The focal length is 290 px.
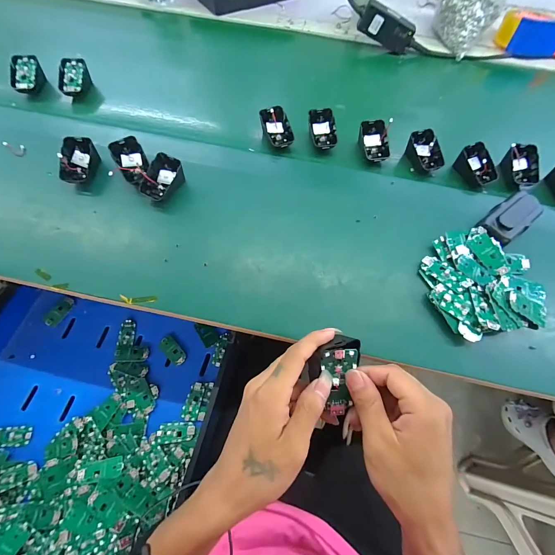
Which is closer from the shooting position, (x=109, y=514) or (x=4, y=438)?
(x=109, y=514)

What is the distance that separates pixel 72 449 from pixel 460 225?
0.727 metres

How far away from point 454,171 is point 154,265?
0.510 metres

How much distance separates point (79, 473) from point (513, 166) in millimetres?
865

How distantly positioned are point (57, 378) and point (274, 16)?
0.934 meters

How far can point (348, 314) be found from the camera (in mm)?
404

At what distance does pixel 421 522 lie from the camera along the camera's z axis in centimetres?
20.4

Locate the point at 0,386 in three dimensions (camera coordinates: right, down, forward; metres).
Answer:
(-0.511, 0.200, 0.556)

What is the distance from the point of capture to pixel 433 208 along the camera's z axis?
1.469ft

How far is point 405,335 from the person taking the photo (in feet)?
1.279

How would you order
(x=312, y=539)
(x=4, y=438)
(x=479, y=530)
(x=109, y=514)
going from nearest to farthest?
(x=312, y=539)
(x=109, y=514)
(x=4, y=438)
(x=479, y=530)

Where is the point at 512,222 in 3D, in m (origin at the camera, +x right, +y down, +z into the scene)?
(0.342, -0.080, 0.420)

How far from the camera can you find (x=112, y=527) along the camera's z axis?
1.418 feet

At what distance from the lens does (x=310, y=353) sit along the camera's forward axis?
0.241 m

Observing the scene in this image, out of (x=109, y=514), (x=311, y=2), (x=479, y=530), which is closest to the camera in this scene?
(x=109, y=514)

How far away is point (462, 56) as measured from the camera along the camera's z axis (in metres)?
0.638

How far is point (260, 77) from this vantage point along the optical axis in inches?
33.16

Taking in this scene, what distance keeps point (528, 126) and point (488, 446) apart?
3.238 feet

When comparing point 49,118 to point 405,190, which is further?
point 49,118

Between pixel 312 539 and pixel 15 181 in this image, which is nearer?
pixel 312 539

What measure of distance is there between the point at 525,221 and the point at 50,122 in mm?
803

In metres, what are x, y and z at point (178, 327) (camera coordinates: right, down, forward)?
(-0.201, 0.102, 0.603)

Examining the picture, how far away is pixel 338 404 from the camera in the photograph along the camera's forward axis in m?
0.265
